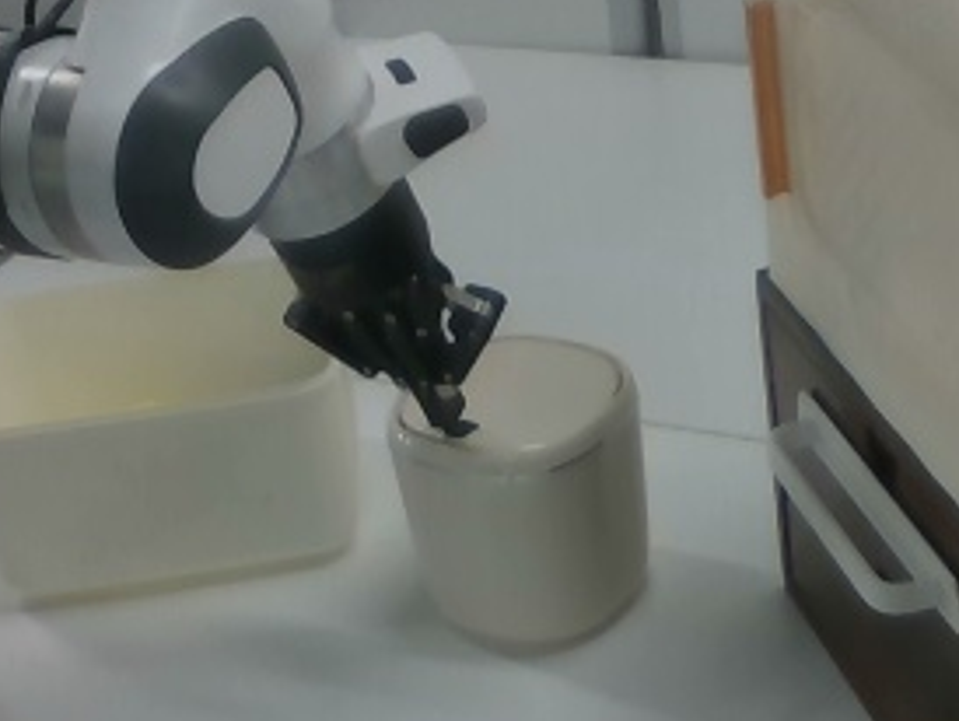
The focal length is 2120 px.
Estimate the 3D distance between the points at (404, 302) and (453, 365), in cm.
4.8
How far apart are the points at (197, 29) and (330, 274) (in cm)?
17.4
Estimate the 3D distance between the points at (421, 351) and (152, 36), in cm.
27.1
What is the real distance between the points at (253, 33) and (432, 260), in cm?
18.9
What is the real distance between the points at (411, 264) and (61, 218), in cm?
20.7
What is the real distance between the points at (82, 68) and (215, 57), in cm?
5.5
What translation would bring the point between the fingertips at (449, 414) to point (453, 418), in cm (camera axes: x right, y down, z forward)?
0.3, 0.3, -1.1
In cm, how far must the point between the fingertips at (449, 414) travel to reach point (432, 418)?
1.5
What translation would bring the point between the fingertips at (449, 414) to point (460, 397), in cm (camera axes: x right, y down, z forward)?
0.7, -0.8, -1.8
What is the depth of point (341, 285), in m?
1.04
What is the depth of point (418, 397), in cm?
114.4
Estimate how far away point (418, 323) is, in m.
1.09
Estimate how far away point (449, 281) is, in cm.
107.6
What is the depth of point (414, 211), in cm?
104.7
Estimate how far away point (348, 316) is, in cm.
108.8
